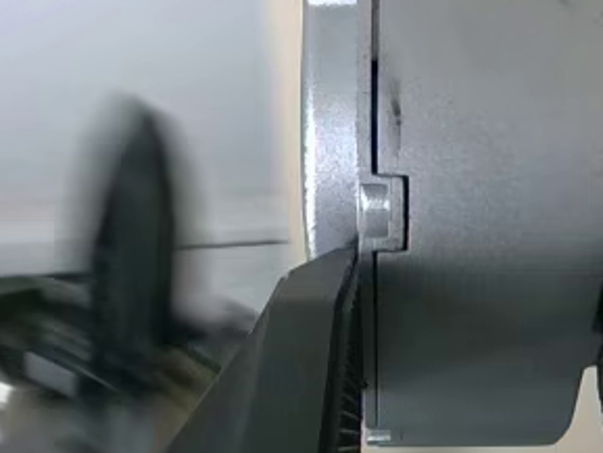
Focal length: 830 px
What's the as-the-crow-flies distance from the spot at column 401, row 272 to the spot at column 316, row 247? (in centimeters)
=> 1.2 cm
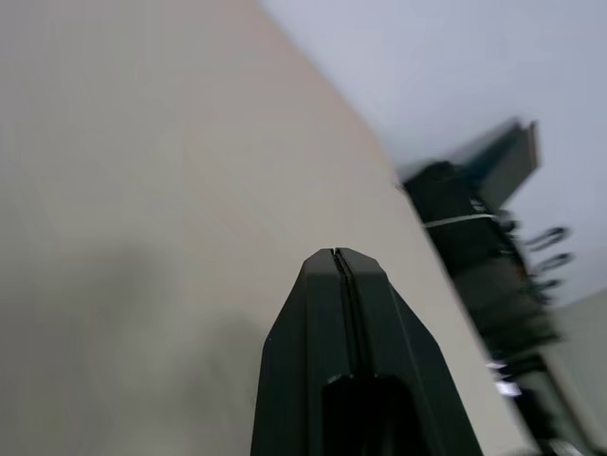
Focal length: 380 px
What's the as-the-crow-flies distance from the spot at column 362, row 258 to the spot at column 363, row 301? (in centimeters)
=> 1.6 cm
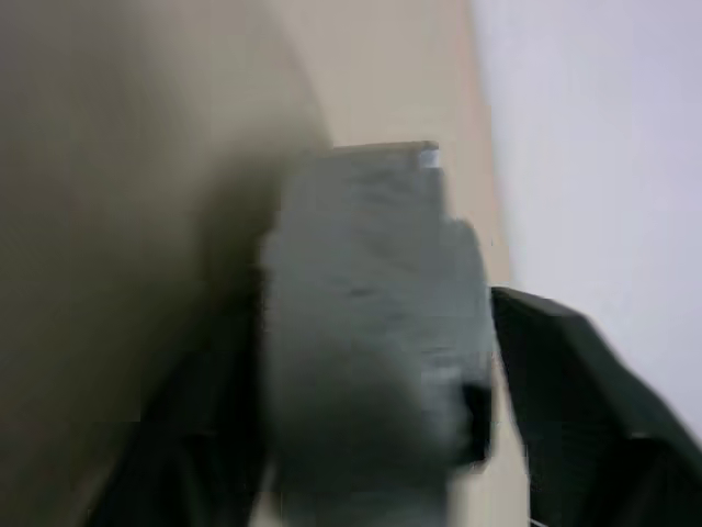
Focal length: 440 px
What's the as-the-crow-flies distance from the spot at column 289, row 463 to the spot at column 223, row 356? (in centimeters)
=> 2.0 cm
